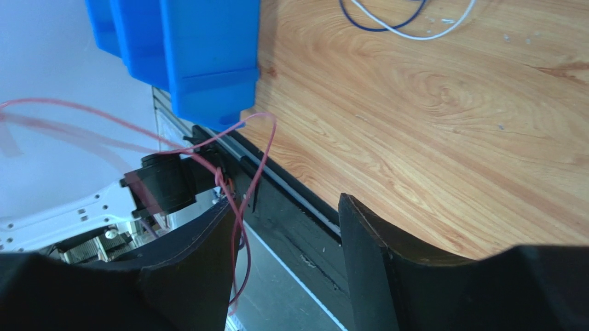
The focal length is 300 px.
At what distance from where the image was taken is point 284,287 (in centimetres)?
48.6

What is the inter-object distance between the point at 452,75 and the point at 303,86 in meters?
0.151

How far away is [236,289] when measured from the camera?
66.3 cm

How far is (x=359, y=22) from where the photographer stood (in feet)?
0.812

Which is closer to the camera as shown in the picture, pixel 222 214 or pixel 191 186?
pixel 222 214

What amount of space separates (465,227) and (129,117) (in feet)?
2.283

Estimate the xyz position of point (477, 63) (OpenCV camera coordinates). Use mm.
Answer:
(123, -67, 193)

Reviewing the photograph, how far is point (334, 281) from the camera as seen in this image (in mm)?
378

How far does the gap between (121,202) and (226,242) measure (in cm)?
36.0

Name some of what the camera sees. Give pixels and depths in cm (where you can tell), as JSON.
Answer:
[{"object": "blue bin", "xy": [180, 48], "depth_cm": 28.5}, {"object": "pink cable", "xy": [266, 151]}]

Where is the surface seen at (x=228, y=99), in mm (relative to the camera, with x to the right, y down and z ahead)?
(-75, -79, 359)

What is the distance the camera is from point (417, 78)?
8.90 inches

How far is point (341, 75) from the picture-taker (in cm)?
27.8

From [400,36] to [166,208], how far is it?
0.357m

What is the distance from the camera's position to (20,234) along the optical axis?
1.249ft

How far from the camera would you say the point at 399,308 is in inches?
2.51

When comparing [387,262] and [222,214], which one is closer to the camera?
[387,262]

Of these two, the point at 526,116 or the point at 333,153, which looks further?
the point at 333,153
